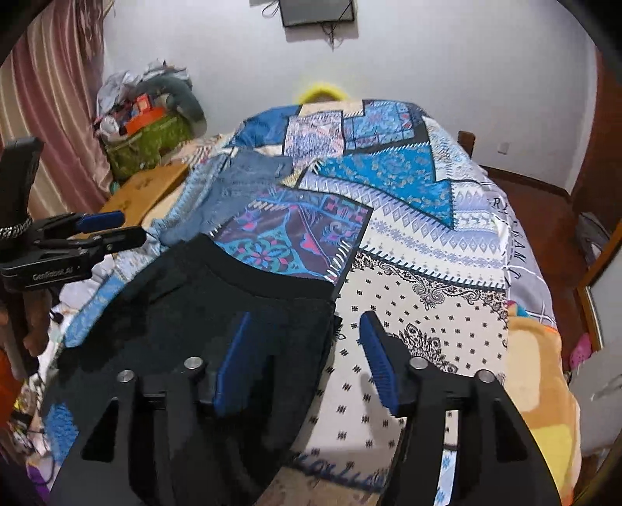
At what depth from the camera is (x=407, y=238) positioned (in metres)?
0.325

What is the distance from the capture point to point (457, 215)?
0.352 m

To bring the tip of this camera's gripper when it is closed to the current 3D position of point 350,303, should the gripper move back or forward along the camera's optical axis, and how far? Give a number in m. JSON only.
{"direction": "forward", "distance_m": 0.108}

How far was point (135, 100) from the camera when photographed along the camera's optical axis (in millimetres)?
1076

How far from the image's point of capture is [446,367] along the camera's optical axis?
0.203m

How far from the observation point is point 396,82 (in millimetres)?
1045

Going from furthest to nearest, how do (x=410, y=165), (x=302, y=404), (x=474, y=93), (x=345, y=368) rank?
(x=474, y=93) → (x=410, y=165) → (x=345, y=368) → (x=302, y=404)

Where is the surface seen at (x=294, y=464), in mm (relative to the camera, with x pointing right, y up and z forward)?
(-6, -138, 117)

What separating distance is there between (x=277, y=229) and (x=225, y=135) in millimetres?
746

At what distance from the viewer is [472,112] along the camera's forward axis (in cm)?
101.6

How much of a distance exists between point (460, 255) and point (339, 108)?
0.569 m

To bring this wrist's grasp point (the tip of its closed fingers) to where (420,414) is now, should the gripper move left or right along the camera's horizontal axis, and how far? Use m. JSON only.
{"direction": "right", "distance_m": 0.031}

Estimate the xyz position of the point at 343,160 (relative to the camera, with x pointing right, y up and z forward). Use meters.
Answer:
(0.070, 0.173, 0.398)

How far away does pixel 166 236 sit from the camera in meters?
0.448

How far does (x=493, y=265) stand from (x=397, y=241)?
0.155 meters

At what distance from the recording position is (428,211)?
13.80 inches

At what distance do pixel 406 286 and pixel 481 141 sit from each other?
1.587 m

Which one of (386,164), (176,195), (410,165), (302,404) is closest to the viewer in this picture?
(302,404)

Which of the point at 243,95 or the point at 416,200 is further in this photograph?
the point at 243,95

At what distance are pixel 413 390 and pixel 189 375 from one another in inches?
2.89

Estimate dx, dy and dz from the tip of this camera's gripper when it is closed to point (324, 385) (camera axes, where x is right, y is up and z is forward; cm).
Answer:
(1.4, -6.3, 4.2)

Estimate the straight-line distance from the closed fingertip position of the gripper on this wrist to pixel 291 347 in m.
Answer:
0.027

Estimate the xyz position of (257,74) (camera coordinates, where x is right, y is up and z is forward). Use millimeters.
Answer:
(-294, 1145, 1154)

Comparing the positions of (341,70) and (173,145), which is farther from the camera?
(173,145)

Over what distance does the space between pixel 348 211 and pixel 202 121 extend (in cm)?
167.2

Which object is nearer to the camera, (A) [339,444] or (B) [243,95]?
(A) [339,444]

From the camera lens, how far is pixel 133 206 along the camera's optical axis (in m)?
0.624
